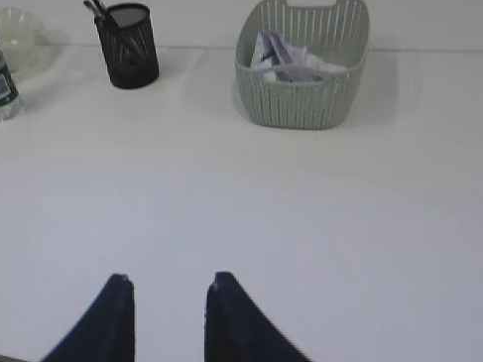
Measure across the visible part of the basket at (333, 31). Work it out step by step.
Actual span ≈ 16.3 cm
Opposite edges: (236, 49), (363, 66)
Span in pixels = √((363 - 236)² + (66 - 49)²) = 128 px
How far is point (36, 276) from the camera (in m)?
0.508
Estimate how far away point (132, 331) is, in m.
0.111
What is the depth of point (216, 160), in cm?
59.7
